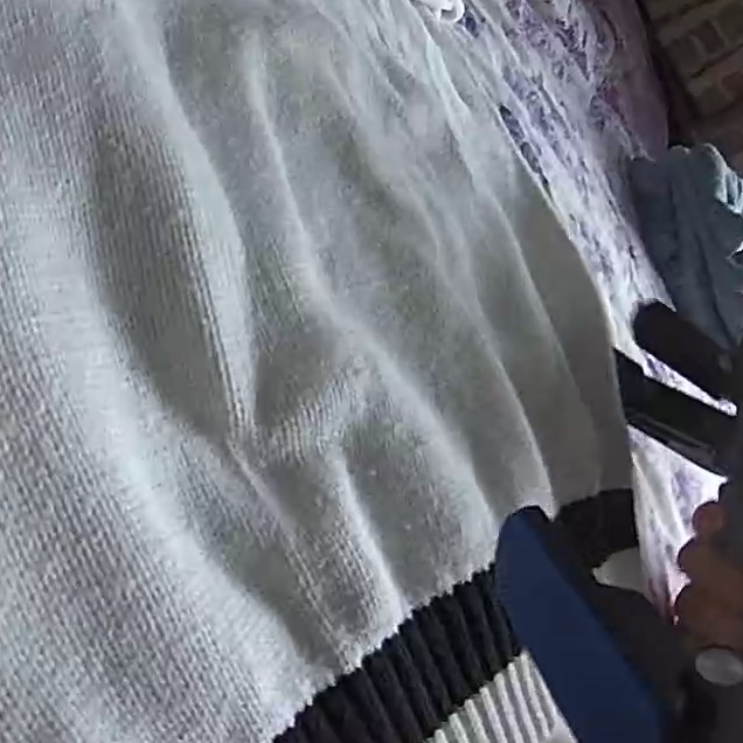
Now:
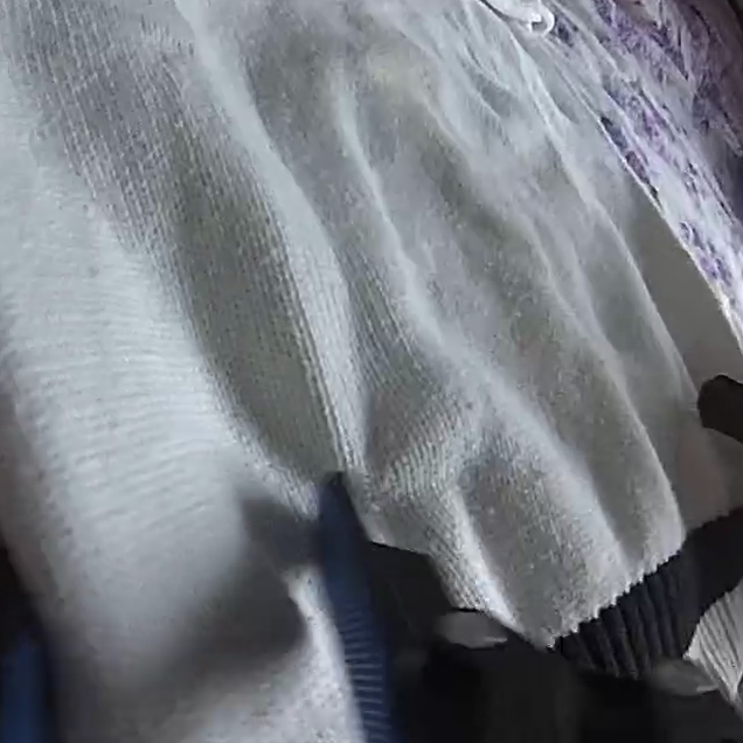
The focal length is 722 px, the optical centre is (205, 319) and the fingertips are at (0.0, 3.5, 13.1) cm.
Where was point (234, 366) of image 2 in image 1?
[134, 319]
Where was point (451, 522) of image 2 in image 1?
[334, 481]
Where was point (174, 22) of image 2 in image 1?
out of view
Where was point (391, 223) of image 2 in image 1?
[291, 193]
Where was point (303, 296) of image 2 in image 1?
[204, 257]
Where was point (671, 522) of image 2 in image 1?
[542, 496]
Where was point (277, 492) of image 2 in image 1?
[169, 445]
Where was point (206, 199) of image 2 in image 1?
[118, 155]
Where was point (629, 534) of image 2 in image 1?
[501, 504]
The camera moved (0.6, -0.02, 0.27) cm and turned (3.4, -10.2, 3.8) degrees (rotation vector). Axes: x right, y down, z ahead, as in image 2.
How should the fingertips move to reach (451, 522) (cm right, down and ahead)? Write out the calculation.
Same point in image 1: (334, 481)
Lens distortion: too large to triangulate
Estimated depth ≈ 13.1 cm
Right of the camera ≈ 4.8 cm
Down from the camera ≈ 4.0 cm
Offset = (right, down, depth) - fingertips = (4.8, 4.0, 13.1) - (0.0, 3.5, 13.1) = (4.8, 0.5, 0.0) cm
Would the fingertips close on that exact spot? maybe
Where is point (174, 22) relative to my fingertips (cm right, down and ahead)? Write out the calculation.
Same point in image 1: out of view, so can't triangulate
Estimated depth ≈ 16.5 cm
Right of the camera ≈ -0.7 cm
Down from the camera ≈ -7.2 cm
Offset = (right, down, depth) - fingertips = (-0.7, -7.2, 16.5) - (0.0, 3.5, 13.1) = (-0.7, -10.7, 3.4) cm
Would the fingertips close on that exact spot? no
